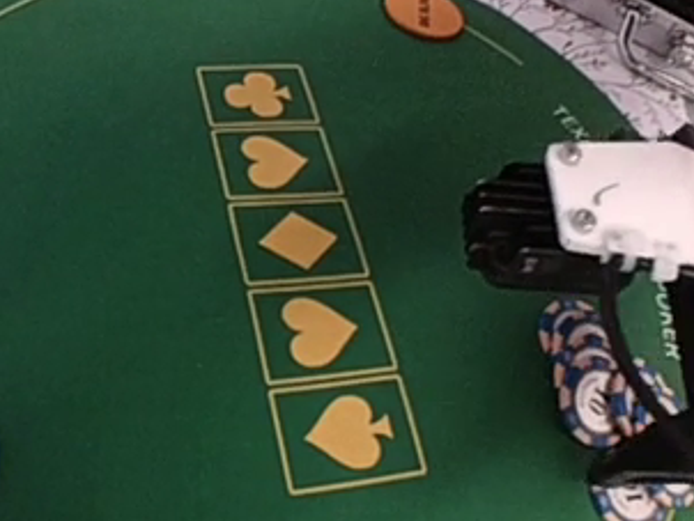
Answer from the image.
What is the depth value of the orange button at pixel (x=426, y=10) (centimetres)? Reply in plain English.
Around 46.0 centimetres.
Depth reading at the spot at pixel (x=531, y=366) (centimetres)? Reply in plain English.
The spot at pixel (x=531, y=366) sits about 33.7 centimetres away.
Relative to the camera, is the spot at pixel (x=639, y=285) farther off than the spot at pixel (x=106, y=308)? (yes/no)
yes
